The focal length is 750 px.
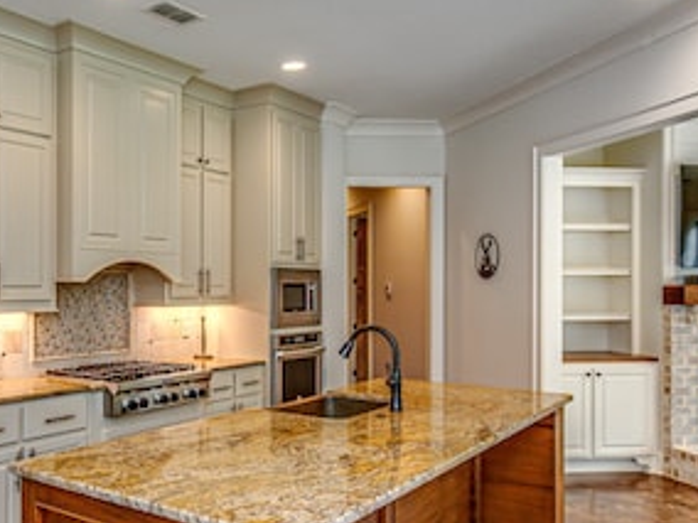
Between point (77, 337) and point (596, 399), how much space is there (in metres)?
3.57

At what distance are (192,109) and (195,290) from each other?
1.14 meters

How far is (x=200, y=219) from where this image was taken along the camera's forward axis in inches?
185

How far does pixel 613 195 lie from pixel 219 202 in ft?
9.77

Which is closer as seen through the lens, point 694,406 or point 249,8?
point 249,8

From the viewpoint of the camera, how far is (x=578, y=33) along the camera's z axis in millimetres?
4316

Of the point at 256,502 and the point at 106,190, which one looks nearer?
the point at 256,502

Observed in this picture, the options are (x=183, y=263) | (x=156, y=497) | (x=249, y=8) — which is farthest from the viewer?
(x=183, y=263)

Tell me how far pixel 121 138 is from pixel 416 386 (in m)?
2.01

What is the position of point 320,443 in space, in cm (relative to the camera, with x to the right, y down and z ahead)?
(-10, 56, 231)

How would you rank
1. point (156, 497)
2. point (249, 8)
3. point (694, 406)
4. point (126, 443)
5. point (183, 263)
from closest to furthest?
point (156, 497), point (126, 443), point (249, 8), point (183, 263), point (694, 406)

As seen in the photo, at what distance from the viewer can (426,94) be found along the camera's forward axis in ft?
17.6

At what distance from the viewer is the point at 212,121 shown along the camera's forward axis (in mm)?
4835

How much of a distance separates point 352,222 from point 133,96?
15.0ft

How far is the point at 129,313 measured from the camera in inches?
175

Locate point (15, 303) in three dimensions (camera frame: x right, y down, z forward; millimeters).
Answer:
(-1612, 198, 3395)

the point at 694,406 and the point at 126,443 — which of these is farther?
the point at 694,406

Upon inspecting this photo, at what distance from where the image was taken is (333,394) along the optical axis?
129 inches

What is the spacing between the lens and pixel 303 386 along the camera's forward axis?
5215 mm

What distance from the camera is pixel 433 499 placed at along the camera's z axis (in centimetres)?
314

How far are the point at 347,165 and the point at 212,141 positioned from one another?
57.2 inches

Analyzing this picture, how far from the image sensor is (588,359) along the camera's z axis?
5.65 meters

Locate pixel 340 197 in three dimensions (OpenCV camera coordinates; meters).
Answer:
(-0.10, -0.47, 5.78)
